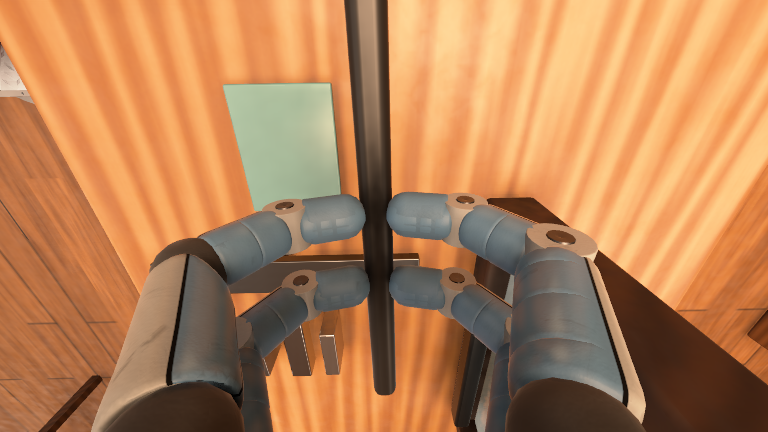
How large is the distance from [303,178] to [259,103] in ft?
0.264

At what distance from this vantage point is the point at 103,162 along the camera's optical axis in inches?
11.41

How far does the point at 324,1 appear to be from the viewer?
23.0cm

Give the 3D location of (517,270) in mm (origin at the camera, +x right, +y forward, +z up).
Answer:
(36, 75, -15)

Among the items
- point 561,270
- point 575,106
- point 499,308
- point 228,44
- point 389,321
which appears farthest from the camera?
point 575,106

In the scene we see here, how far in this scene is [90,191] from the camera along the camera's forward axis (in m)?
0.304

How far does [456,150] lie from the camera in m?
0.289

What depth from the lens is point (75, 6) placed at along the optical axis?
0.753 ft

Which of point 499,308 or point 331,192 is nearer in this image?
point 499,308

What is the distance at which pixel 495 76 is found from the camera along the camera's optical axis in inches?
10.13

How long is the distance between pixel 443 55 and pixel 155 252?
0.400 metres

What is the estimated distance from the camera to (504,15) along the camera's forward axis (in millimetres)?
236

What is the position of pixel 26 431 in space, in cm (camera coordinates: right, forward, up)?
(-239.3, 183.7, -144.2)

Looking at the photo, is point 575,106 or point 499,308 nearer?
point 499,308

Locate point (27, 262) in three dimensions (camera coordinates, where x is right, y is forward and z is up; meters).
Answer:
(-1.579, 1.215, -0.206)

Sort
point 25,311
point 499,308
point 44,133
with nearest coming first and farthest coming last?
point 499,308
point 44,133
point 25,311

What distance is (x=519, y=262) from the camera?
77 millimetres

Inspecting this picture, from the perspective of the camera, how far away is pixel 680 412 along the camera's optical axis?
11.3cm

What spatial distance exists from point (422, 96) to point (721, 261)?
1.838 meters

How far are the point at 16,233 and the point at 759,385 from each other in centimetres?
198.9

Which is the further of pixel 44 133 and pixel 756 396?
pixel 44 133

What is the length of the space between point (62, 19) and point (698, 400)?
0.489 m

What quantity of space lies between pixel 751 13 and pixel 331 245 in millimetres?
450
